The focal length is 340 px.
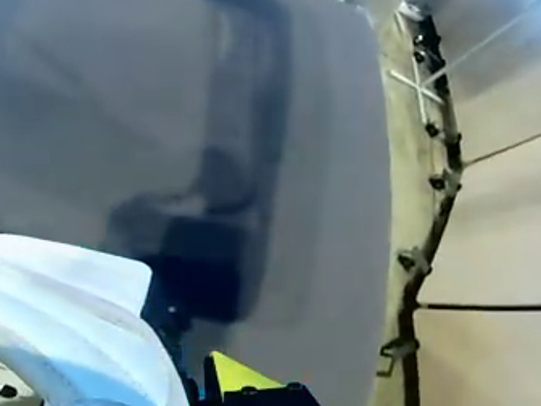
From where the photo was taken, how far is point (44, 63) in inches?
13.76

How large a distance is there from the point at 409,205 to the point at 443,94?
2.777 feet

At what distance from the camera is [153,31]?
41.6 cm

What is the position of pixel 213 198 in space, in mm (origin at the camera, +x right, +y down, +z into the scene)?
(-66, -5, 393)

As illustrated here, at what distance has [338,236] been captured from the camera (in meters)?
0.45

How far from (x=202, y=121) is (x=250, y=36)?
0.17 metres

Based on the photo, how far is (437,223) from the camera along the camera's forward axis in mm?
1583

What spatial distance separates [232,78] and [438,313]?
1151mm

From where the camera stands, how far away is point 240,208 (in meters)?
0.40

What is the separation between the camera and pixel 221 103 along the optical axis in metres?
0.43

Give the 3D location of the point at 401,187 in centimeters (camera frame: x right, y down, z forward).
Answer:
(63.0, -7.7, 153.7)

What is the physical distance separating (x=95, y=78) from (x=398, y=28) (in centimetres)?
210.3

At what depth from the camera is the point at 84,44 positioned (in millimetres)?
375

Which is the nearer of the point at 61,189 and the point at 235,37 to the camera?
the point at 61,189

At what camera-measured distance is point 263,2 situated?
499mm

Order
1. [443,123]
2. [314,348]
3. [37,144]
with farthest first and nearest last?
[443,123], [314,348], [37,144]

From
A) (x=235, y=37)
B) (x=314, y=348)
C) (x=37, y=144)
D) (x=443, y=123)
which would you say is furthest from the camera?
(x=443, y=123)

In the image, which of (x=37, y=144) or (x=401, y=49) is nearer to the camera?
(x=37, y=144)

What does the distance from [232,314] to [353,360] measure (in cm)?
18.5

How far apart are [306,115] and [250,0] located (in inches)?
8.66

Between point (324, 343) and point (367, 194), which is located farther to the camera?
point (367, 194)

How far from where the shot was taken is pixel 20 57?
0.34 meters

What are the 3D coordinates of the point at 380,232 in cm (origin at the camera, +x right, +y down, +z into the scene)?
(16.1, 4.0, 47.3)
